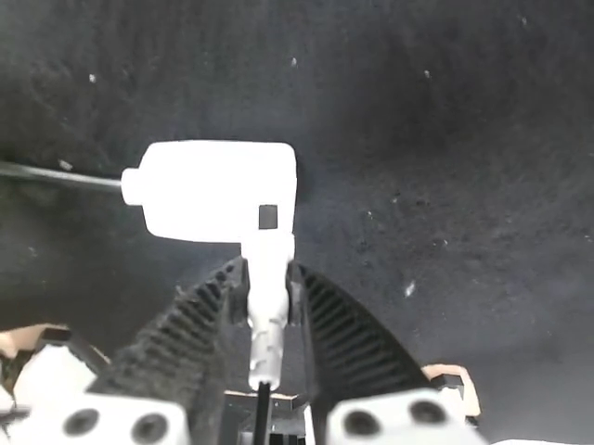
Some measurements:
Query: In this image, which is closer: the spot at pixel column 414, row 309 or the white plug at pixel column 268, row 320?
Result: white plug at pixel column 268, row 320
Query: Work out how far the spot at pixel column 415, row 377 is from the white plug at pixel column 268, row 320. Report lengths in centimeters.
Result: 4.7
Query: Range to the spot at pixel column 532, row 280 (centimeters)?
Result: 19.1
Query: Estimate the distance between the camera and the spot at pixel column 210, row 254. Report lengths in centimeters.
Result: 17.2
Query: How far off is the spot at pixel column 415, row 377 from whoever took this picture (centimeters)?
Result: 8.5
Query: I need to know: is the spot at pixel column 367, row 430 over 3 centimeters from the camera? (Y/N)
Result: Y.
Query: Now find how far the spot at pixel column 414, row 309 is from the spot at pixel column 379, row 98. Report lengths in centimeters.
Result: 11.3
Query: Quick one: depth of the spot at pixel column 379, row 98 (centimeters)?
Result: 13.0
